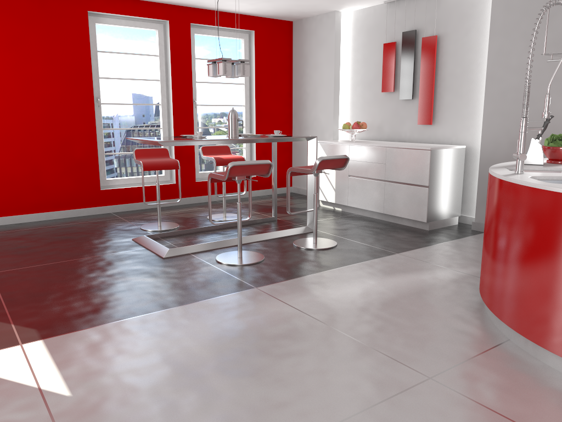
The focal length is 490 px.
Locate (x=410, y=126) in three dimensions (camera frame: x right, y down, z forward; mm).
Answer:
(1604, -1052, 6039)

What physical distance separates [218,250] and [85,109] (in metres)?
2.72

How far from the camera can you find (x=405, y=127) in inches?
240

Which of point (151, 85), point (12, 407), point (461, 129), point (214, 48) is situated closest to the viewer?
point (12, 407)

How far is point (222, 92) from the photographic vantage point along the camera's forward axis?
697 cm

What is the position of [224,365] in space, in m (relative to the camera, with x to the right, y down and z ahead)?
(-0.28, 0.76, 2.39)

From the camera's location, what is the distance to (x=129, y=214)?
609cm

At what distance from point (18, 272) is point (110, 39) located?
3364mm

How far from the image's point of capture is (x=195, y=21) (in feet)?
21.1

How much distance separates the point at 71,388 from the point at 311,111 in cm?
569

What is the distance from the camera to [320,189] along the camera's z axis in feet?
21.4

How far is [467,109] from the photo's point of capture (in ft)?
17.6

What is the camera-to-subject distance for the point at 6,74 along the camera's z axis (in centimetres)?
528

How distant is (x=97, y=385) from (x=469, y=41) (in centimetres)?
495

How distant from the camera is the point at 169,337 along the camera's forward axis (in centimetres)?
270

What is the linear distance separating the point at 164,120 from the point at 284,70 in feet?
6.72

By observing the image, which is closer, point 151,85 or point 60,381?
point 60,381

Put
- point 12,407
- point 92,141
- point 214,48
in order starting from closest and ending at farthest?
1. point 12,407
2. point 92,141
3. point 214,48

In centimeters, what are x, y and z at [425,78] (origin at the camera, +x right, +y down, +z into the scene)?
(169, -155, 570)

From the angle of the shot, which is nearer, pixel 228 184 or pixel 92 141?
pixel 92 141

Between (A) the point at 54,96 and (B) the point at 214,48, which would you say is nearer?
(A) the point at 54,96

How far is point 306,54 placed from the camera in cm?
717

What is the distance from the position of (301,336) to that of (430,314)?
0.87m
